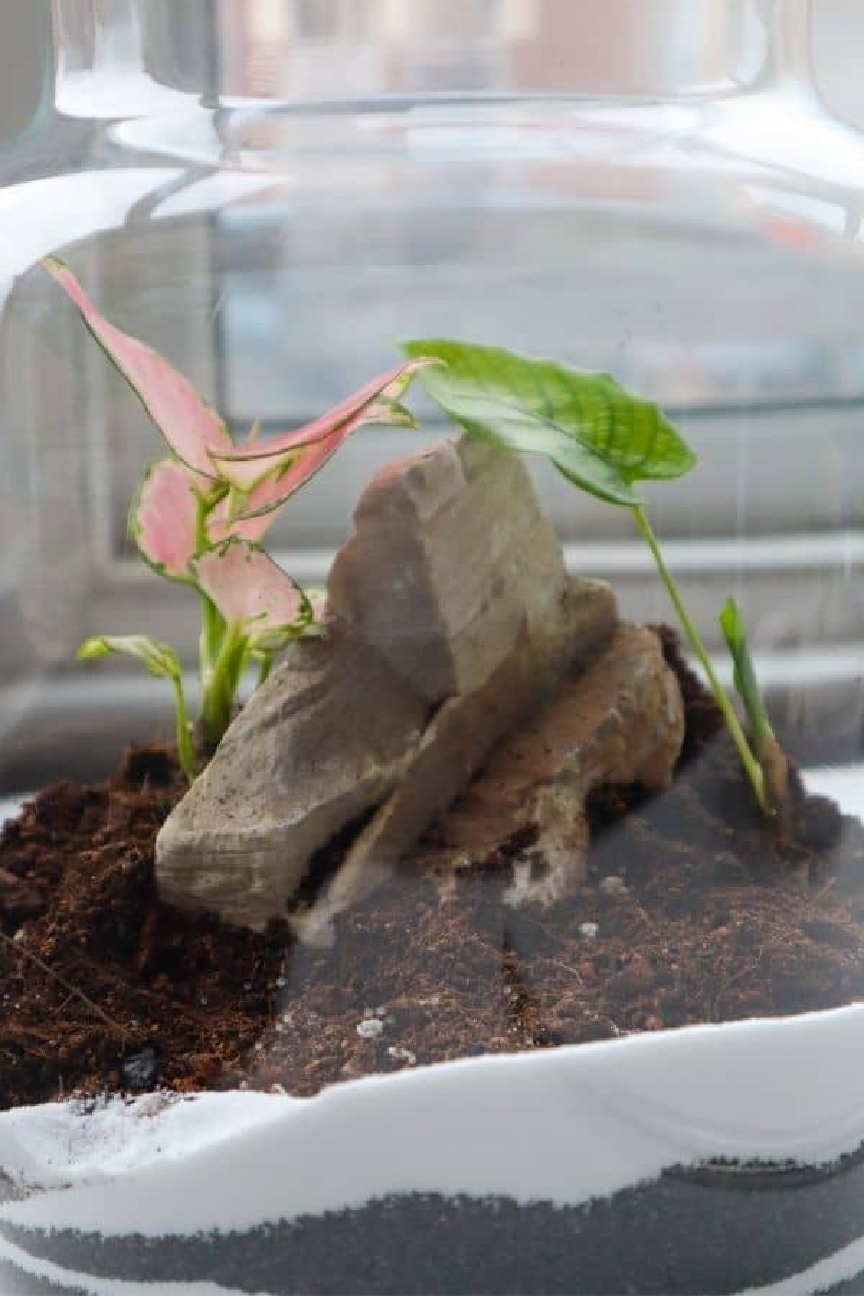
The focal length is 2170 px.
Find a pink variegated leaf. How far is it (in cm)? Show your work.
Pixel: (311, 442)
Opposite edges: (236, 488), (432, 362)
Apparent span = √((432 − 236)² + (488 − 362)²) = 233 px
Actual span ≈ 4.7 cm
Distance = focal length × actual span / apparent span = 2170 × 4.7 / 233 = 43.8 cm
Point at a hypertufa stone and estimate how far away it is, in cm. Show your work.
Pixel: (389, 690)
Opposite edges: (216, 910), (536, 500)
Apparent span = √((536 − 216)² + (910 − 500)²) = 520 px
Actual span ≈ 10.8 cm
Distance = focal length × actual span / apparent span = 2170 × 10.8 / 520 = 45.1 cm
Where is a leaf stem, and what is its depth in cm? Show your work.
Pixel: (704, 660)
Opposite edges: (635, 507), (768, 812)
Apparent span = √((768 − 635)² + (812 − 507)²) = 333 px
Actual span ≈ 7.3 cm
Distance = focal length × actual span / apparent span = 2170 × 7.3 / 333 = 47.6 cm
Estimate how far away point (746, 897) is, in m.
0.449
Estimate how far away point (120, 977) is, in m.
0.442
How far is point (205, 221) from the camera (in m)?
0.466
